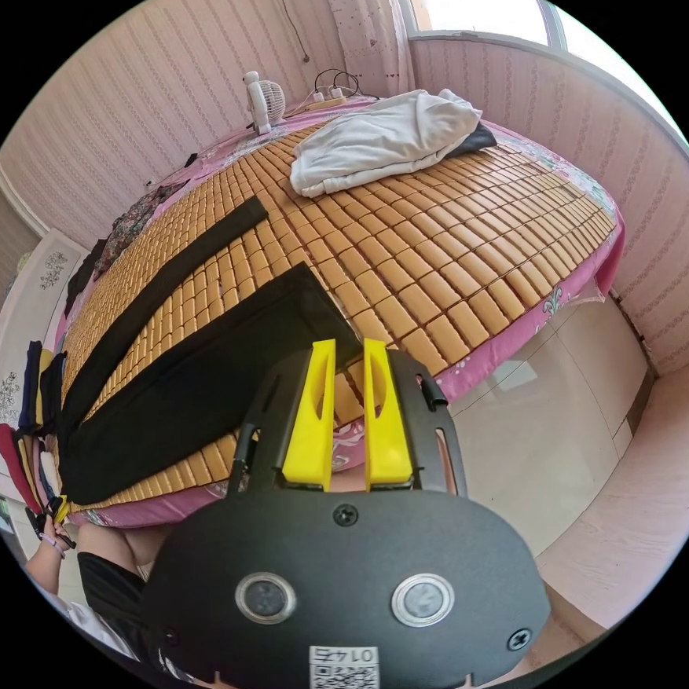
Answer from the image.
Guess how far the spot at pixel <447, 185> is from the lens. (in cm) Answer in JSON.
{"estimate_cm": 24}
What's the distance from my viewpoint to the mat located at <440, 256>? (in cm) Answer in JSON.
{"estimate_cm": 20}
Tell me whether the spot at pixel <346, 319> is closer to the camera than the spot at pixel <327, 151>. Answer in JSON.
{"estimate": true}
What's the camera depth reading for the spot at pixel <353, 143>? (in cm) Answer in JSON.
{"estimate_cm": 26}
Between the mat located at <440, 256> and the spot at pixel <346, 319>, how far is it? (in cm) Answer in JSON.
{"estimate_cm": 12}
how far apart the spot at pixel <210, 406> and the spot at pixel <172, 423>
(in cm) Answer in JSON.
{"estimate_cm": 7}
